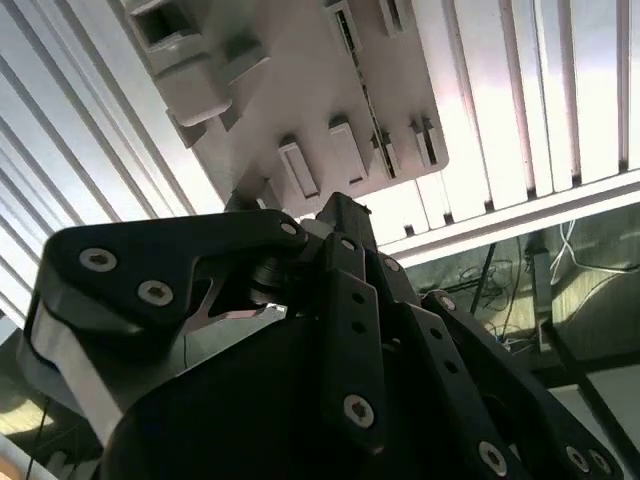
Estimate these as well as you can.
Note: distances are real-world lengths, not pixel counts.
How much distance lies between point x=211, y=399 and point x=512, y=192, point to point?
0.376 m
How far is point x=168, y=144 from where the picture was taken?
0.364 m
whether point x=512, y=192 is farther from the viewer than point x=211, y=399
Yes
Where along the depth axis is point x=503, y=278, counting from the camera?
1.437 m
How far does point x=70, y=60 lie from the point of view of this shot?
0.328 m
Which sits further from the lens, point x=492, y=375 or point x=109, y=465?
Point x=492, y=375
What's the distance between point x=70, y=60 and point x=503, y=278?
1.448 m
